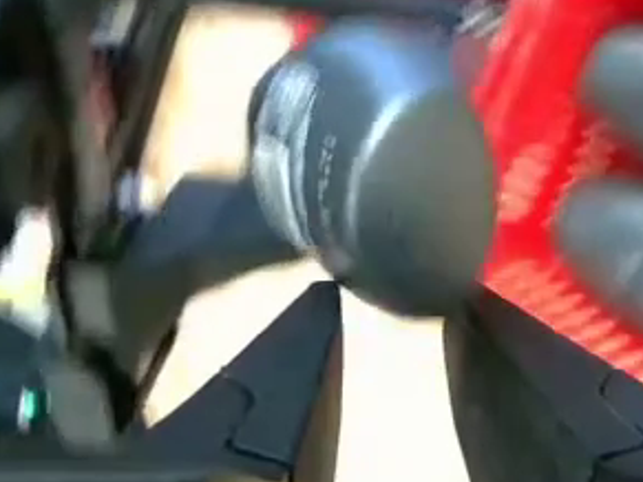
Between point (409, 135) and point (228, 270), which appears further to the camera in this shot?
point (228, 270)

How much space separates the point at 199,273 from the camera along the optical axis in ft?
0.576

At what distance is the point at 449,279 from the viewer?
9.5cm

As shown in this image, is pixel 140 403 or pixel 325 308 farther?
pixel 140 403

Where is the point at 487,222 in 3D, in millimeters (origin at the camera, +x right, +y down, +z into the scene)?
(22, -3, 97)

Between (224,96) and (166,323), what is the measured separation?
37.6 centimetres

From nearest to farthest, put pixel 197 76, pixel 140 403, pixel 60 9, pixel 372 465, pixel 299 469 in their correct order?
pixel 299 469
pixel 60 9
pixel 140 403
pixel 372 465
pixel 197 76

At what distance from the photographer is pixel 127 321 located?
0.577 feet

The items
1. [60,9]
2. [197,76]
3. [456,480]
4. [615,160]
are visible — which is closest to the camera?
[60,9]

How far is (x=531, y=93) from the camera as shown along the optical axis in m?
0.225

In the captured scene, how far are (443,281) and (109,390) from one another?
117mm

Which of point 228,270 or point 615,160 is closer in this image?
point 228,270

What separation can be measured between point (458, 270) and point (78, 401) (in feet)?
0.412

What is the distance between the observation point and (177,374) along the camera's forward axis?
583 millimetres

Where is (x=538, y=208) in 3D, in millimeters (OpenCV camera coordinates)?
(75, -11, 246)

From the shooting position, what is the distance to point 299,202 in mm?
101

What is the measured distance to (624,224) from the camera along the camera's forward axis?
20.3 cm

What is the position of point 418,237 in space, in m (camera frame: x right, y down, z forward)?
(0.013, -0.001, 0.093)

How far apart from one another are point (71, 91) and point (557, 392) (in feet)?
0.430

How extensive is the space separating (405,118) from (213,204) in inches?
4.29

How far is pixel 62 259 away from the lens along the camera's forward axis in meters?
0.176

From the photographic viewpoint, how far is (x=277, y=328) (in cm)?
8.8

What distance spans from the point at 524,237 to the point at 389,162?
6.71 inches
